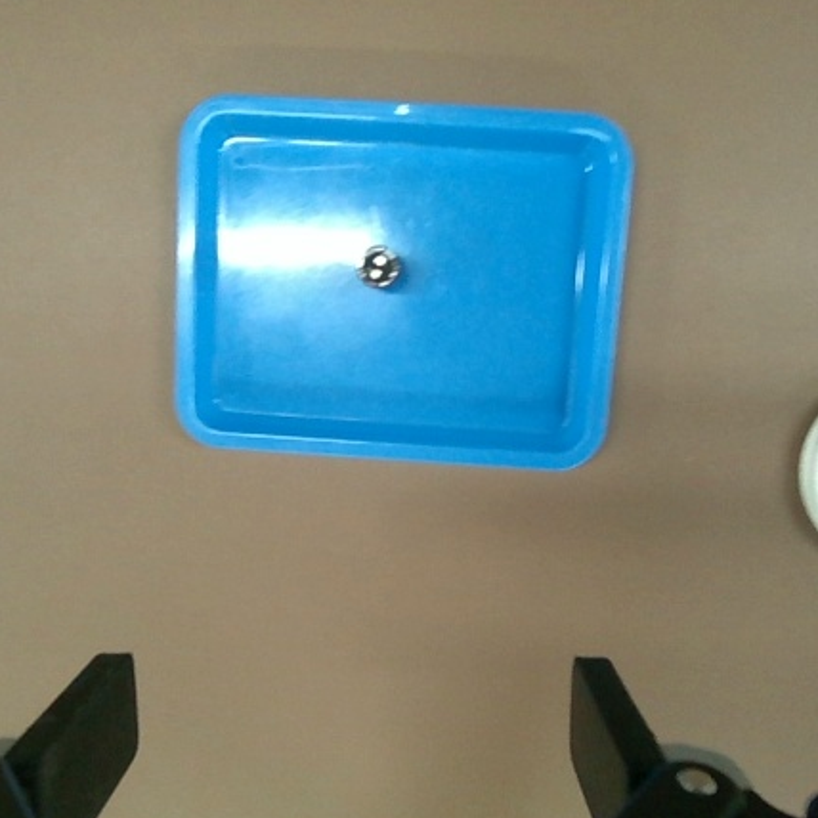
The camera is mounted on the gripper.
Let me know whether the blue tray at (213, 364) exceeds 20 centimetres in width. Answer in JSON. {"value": true}
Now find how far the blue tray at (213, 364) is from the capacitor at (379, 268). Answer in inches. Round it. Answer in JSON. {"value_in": 6}
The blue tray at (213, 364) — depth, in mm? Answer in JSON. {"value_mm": 595}
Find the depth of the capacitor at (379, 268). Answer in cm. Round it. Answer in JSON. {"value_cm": 53}
